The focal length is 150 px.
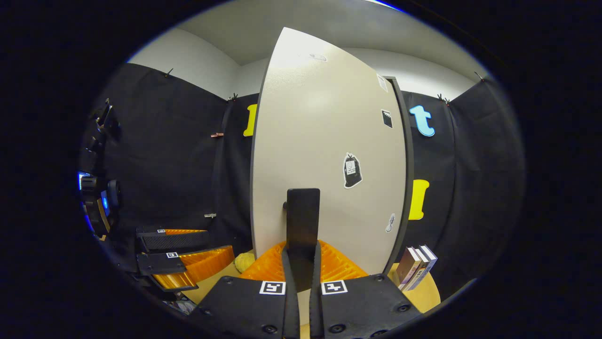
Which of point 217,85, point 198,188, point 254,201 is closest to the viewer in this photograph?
point 254,201

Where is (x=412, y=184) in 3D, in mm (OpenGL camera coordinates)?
(230, -26, -250)

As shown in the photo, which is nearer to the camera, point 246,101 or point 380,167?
point 380,167

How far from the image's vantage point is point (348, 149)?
0.551 ft

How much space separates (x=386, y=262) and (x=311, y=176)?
0.308 metres

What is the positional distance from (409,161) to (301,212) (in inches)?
10.71

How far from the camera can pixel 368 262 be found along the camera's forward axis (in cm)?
19.6

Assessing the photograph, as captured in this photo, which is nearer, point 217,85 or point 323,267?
point 323,267

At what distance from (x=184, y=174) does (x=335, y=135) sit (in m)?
0.906

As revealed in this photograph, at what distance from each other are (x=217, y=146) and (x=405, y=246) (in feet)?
4.524

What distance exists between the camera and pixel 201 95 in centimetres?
83.2

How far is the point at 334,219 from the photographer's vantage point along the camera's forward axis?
6.06 inches

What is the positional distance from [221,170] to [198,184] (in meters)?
0.200

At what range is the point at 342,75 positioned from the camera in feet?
0.558

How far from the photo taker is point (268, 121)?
0.125 meters

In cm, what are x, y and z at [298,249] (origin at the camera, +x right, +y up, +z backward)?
(-0.2, -7.0, -10.7)

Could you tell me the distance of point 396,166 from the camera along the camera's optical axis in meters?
0.232

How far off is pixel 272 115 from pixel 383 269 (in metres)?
0.393

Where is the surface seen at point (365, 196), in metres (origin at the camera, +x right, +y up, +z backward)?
(0.083, -0.034, -0.183)

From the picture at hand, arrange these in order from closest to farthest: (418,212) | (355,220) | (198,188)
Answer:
(355,220), (418,212), (198,188)

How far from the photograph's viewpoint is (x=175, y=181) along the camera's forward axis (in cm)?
62.5

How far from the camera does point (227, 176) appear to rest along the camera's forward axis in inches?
35.83

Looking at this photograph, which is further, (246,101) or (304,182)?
(246,101)
